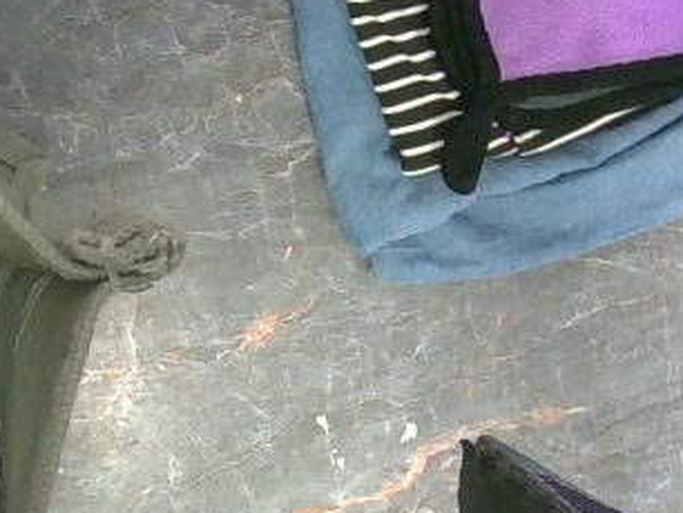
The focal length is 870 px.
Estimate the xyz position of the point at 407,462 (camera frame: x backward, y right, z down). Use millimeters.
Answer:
(-444, 33, 106)

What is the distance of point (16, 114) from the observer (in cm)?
35.9

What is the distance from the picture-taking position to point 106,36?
0.368 metres

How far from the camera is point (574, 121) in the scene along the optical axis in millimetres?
402

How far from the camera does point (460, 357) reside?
447 mm

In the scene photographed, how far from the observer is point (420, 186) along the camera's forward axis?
0.390 meters

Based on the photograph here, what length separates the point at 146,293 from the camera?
387mm

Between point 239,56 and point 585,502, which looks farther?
point 239,56

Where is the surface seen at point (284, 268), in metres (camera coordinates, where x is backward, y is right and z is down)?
(-0.408, -0.027, 0.006)

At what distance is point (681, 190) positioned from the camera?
0.437 metres

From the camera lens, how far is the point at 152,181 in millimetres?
382

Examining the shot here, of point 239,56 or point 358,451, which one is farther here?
point 358,451

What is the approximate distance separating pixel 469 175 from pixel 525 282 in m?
0.103

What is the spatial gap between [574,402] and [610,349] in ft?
0.111

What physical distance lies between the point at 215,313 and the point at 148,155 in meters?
0.077

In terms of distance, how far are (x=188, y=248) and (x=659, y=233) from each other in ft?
0.814

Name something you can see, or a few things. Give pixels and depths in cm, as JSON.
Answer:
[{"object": "bench", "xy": [262, 389], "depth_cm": 41.2}]

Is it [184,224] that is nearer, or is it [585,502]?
[585,502]
